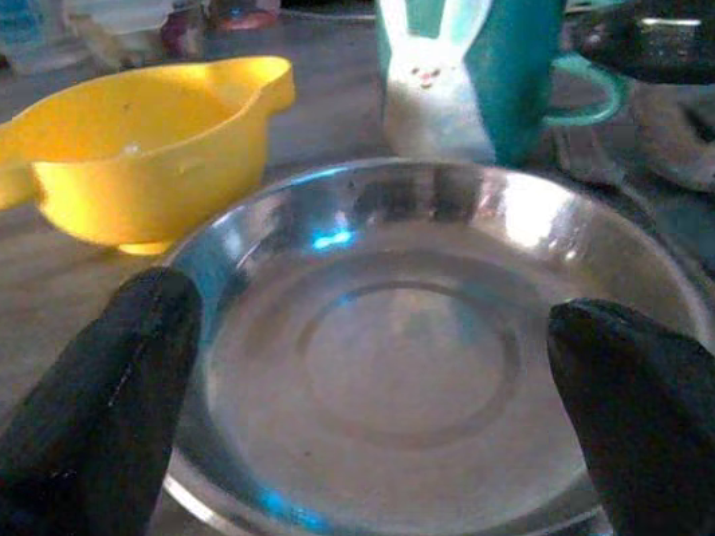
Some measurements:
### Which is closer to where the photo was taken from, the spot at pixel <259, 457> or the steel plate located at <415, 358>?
spot at pixel <259, 457>

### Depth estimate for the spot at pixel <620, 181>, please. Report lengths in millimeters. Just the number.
237

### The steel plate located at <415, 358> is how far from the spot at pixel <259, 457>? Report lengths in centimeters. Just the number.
5.6

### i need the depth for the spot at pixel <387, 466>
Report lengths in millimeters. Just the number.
142

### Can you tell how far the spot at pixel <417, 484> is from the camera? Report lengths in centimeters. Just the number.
13.8

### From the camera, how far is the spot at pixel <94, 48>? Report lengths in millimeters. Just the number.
415

